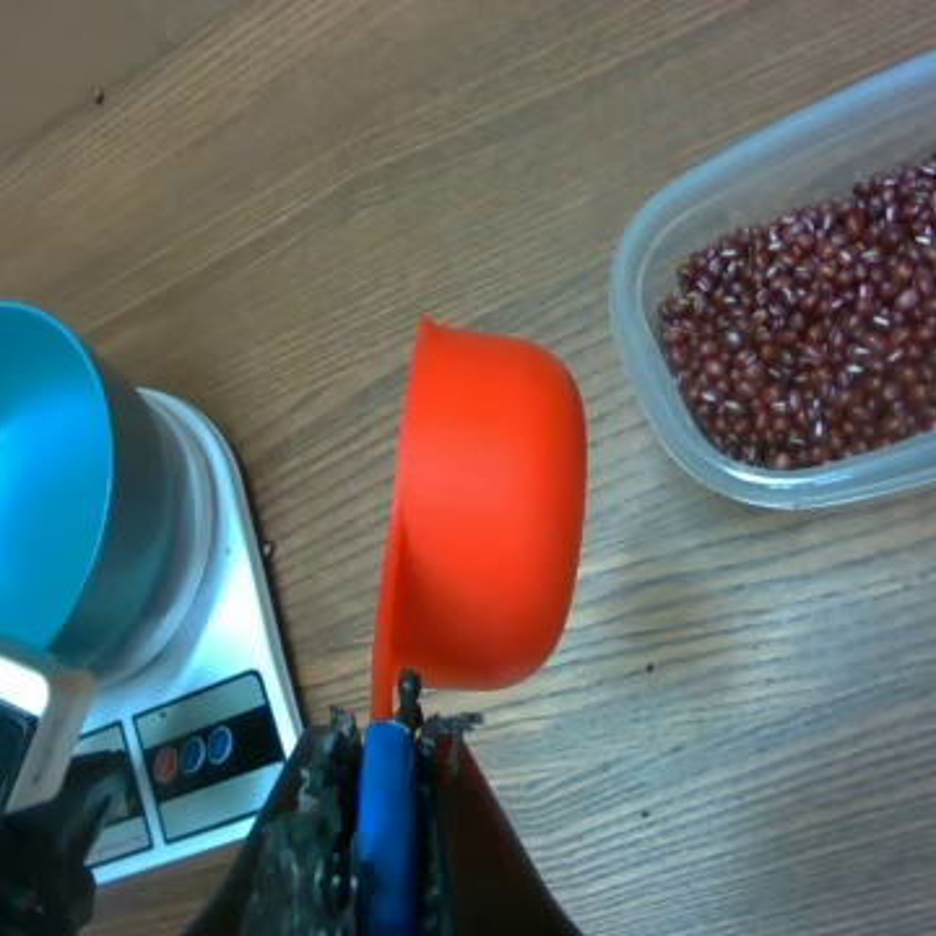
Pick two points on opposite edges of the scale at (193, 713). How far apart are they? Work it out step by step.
Real size ≈ 17.3 cm
Edge pixels: (167, 862), (236, 465)
Size in the image = sqrt((236 - 167)^2 + (862 - 465)^2) = 403 px
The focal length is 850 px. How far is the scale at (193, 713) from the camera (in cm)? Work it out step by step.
Depth = focal length * real size / size in the image = 850 * 17.3 / 403 = 36.5 cm
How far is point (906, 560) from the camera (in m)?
0.291
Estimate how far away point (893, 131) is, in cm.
27.3
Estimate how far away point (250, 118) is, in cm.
46.5
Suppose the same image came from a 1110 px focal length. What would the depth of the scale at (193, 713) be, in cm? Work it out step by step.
Depth = focal length * real size / size in the image = 1110 * 17.3 / 403 = 47.7 cm
